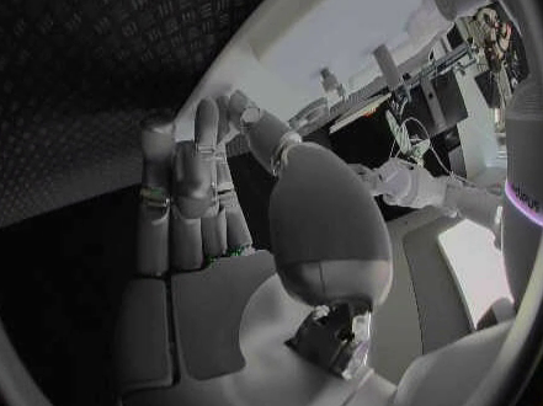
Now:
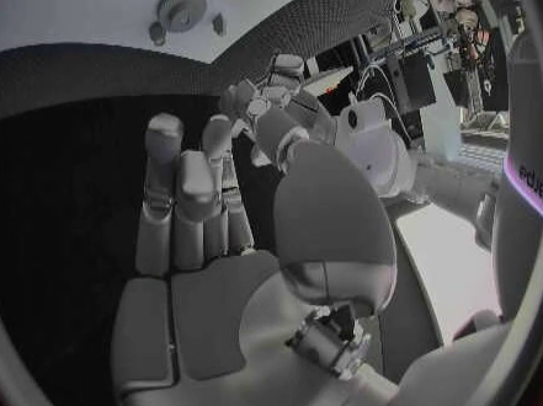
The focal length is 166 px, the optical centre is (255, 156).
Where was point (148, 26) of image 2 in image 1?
[289, 118]
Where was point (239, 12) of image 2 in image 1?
[335, 100]
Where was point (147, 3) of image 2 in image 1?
[299, 109]
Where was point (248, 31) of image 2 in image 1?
[333, 105]
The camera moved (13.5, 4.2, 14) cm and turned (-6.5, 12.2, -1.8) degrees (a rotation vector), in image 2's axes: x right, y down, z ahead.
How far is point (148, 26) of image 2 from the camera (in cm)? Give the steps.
Same point in image 1: (289, 118)
Lens distortion: too large to triangulate
Estimated depth ≈ 15.6 cm
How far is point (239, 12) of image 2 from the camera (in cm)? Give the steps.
Same point in image 1: (335, 100)
Lens distortion: too large to triangulate
Estimated depth ≈ 22.3 cm
